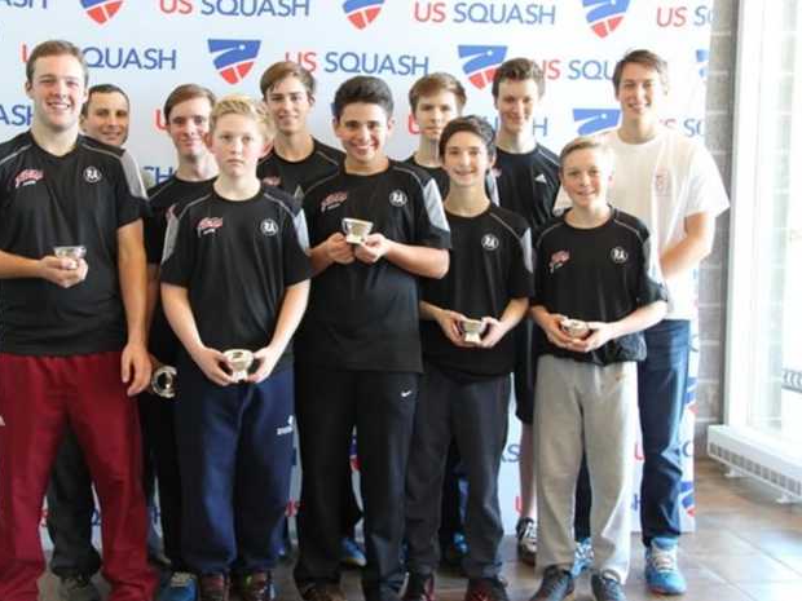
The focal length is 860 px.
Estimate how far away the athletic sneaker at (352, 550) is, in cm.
343.2
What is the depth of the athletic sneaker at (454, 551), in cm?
339.5
